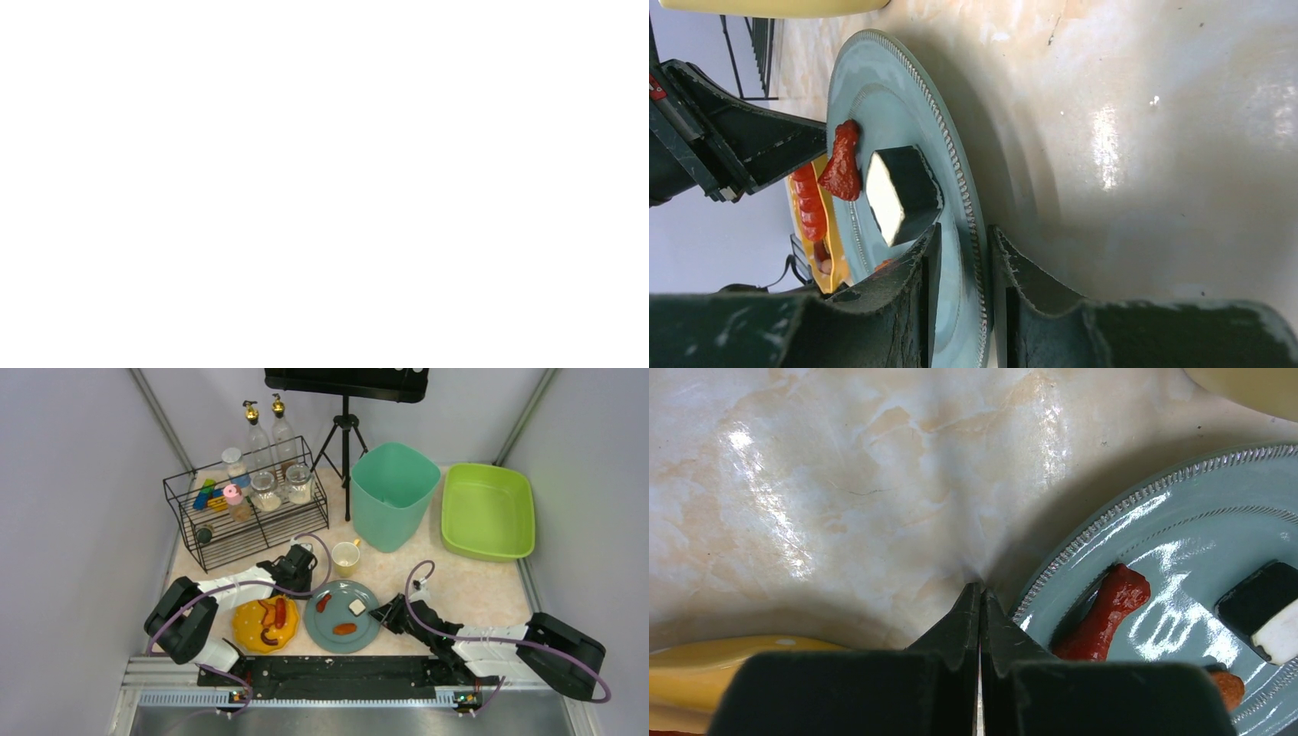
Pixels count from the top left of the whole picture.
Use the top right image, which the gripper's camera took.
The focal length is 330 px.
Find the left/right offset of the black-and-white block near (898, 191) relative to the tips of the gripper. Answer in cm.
left: 3.2 centimeters
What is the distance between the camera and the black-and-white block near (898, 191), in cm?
15.8 centimeters
